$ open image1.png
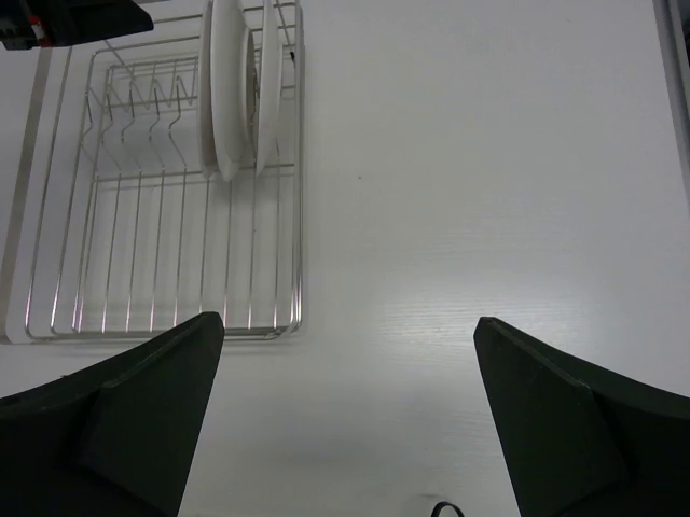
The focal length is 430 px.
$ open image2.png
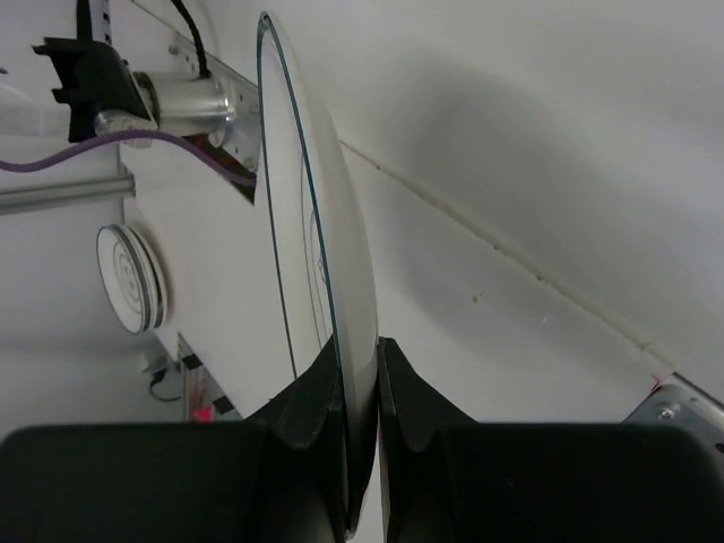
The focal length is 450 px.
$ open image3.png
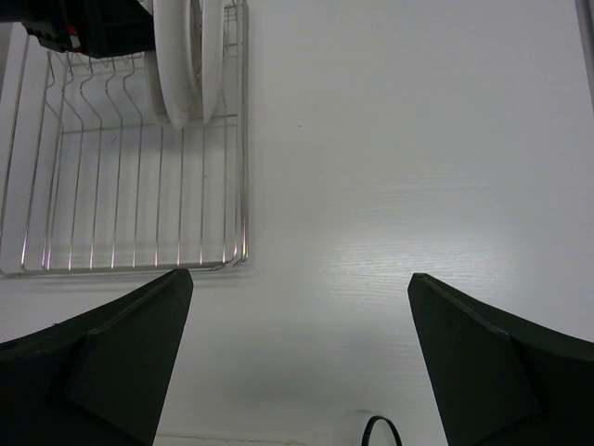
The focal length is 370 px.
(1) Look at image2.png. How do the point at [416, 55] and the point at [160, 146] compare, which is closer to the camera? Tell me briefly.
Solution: That would be the point at [416, 55].
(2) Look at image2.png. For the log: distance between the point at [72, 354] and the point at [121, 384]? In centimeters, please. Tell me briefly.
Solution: Straight line: 19 centimetres.
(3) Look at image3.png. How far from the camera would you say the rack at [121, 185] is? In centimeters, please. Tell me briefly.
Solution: About 50 centimetres.
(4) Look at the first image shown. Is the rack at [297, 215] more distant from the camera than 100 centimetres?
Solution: no
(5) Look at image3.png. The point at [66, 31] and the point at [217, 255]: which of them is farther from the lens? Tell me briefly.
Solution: The point at [217, 255] is the farther one.
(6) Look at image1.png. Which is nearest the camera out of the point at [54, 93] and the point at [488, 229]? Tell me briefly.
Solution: It's the point at [488, 229].
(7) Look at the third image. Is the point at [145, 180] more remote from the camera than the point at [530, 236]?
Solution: yes
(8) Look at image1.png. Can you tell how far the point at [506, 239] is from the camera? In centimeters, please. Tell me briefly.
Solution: Roughly 47 centimetres.
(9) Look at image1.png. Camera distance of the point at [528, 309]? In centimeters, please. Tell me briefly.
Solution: The point at [528, 309] sits about 45 centimetres away.
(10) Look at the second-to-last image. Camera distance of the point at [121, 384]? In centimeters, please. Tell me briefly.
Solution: Around 121 centimetres.
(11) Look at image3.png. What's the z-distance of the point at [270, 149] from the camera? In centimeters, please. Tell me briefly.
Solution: Roughly 48 centimetres from the viewpoint.
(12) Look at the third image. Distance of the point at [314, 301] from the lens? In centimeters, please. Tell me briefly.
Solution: Looks like 44 centimetres.
